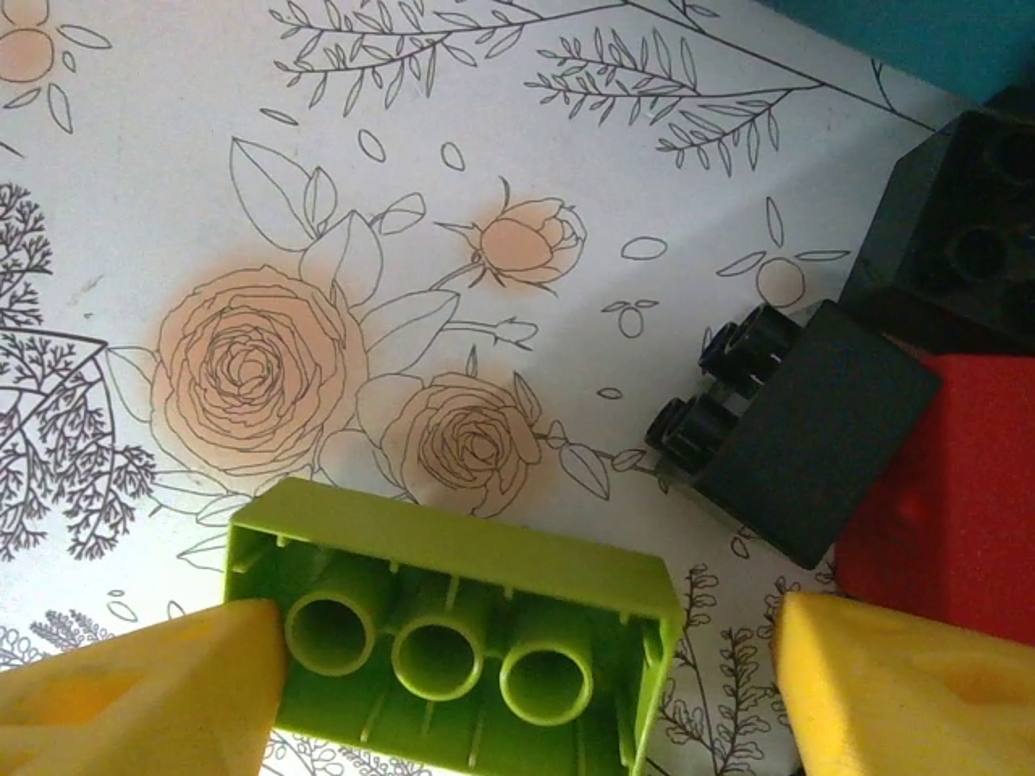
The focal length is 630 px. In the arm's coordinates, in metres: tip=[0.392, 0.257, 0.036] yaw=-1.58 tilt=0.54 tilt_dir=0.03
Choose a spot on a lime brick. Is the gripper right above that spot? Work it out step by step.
Lime brick: at (461, 639)
Spot straight below the gripper: (530, 628)
Error right in the image ≈ -0.010 m
Error up in the image ≈ 0.000 m
Image right, in the arm's axes = (cos(yaw), sin(yaw)) = (cos(-1.58), sin(-1.58)) = (-0.009, -1.000)
Image up, in the arm's axes = (-sin(yaw), cos(yaw)) = (1.000, -0.009)
Move = error right × image right + error up × image up = -0.010 × (-0.009, -1.000) + 0.000 × (1.000, -0.009) = (0.000, 0.010) m
New position = tip + move = (0.392, 0.257) + (0.000, 0.010) = (0.392, 0.267) m
Length of the move = √(0.000² + 0.010²) = 0.010 m
Lined up (within 0.02 m)? 0.010 < 0.02, so yes
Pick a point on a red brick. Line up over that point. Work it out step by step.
Red brick: at (954, 501)
Spot straight below the gripper: (530, 628)
Error right in the image ≈ 0.056 m
Error up in the image ≈ 0.019 m
Image right, in the arm's axes = (cos(yaw), sin(yaw)) = (cos(-1.58), sin(-1.58)) = (-0.009, -1.000)
Image up, in the arm's axes = (-sin(yaw), cos(yaw)) = (1.000, -0.009)
Move = error right × image right + error up × image up = 0.056 × (-0.009, -1.000) + 0.019 × (1.000, -0.009) = (0.018, -0.056) m
New position = tip + move = (0.392, 0.257) + (0.018, -0.056) = (0.410, 0.201) m
Length of the move = √(0.018² + (-0.056)²) = 0.059 m
Lined up before the move (within 0.02 m)? 0.059 ≥ 0.02, so no
